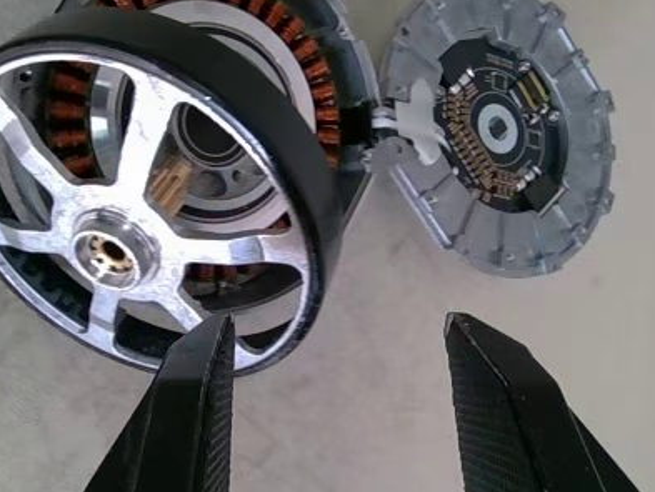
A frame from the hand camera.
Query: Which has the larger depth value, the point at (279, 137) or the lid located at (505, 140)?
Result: The lid located at (505, 140), by depth.
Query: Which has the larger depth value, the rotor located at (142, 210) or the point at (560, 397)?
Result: The rotor located at (142, 210), by depth.
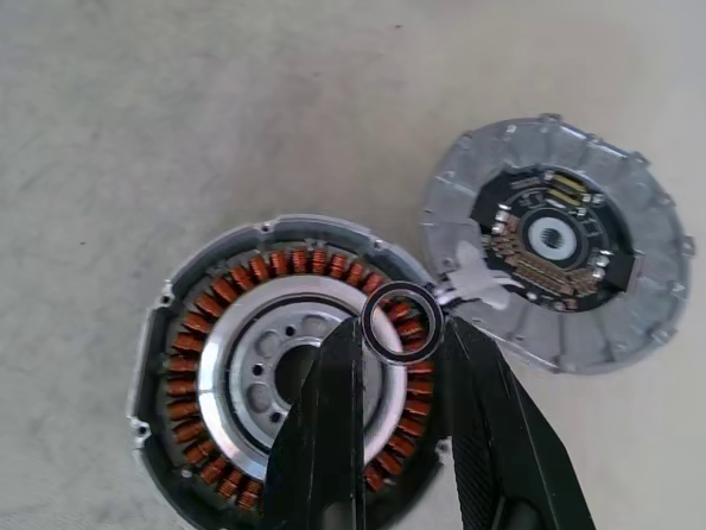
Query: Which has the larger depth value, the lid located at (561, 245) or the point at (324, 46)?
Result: The point at (324, 46), by depth.
